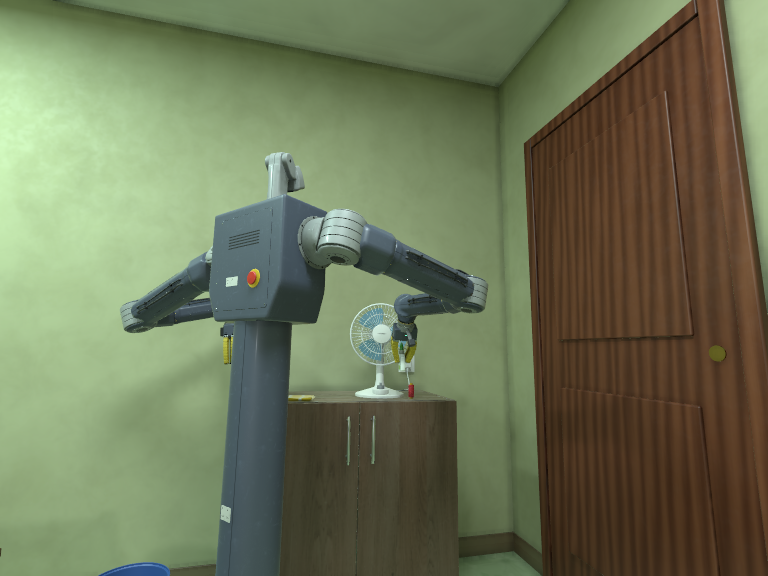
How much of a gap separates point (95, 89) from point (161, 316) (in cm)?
128.0

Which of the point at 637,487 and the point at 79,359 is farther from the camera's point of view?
the point at 79,359

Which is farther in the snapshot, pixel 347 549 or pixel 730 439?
pixel 347 549

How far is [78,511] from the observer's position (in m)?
1.593

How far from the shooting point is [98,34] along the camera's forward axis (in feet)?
6.193

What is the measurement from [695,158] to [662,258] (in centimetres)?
30.9

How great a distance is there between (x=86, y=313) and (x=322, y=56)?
68.14 inches

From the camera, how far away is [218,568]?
0.923 metres

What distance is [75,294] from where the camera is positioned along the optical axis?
1.703 meters

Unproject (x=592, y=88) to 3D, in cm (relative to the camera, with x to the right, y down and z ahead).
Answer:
(84.9, -81.2, 160.9)

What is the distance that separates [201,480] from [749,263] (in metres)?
2.079

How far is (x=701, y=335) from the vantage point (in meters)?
1.148

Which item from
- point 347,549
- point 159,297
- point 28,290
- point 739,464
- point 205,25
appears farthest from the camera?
point 205,25

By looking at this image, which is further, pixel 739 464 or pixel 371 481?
pixel 371 481

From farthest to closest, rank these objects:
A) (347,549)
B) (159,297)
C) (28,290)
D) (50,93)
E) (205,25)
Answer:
(205,25) > (50,93) > (28,290) > (347,549) > (159,297)

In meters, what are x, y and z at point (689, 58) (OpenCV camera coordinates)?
(0.949, -0.713, 1.227)

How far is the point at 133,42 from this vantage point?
192.2 cm

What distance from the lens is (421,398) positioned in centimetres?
164.9

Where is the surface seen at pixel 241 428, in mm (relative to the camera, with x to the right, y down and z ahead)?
(-343, 338, 951)

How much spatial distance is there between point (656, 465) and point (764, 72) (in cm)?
116.0

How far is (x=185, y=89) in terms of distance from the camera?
1.950 meters

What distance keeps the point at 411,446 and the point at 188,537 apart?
1.043m

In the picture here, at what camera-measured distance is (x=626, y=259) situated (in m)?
1.404
